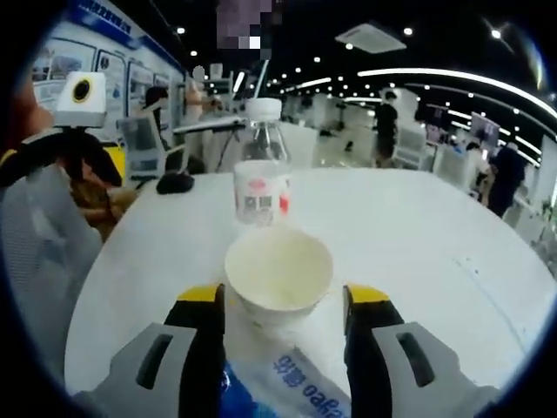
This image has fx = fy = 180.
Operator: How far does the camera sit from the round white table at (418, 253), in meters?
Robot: 0.228
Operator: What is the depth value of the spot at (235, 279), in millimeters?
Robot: 102
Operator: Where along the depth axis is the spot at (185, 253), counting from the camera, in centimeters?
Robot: 21.7
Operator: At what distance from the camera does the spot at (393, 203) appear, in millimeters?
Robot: 386
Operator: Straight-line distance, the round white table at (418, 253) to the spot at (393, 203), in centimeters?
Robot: 18.6
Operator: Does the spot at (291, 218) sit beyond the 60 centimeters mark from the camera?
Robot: no
